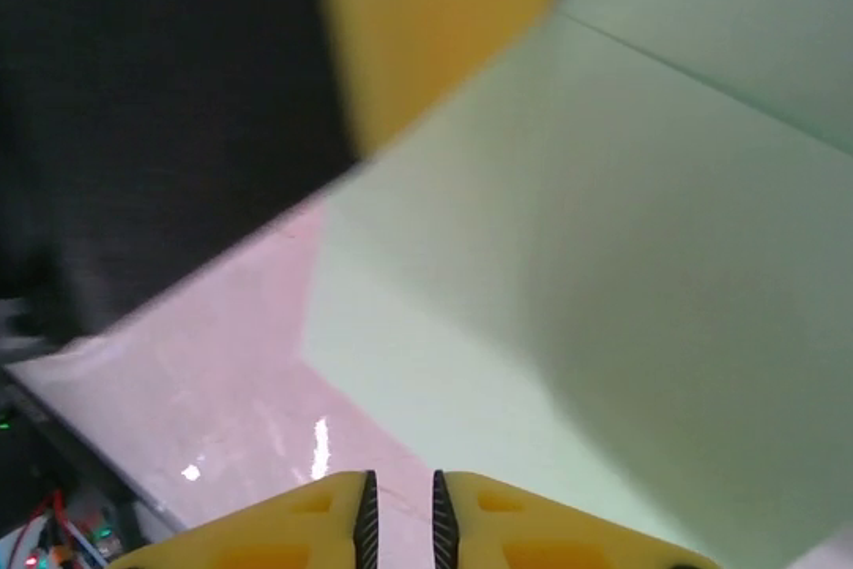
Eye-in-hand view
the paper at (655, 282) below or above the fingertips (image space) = Above.
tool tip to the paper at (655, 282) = 4.9 centimetres.
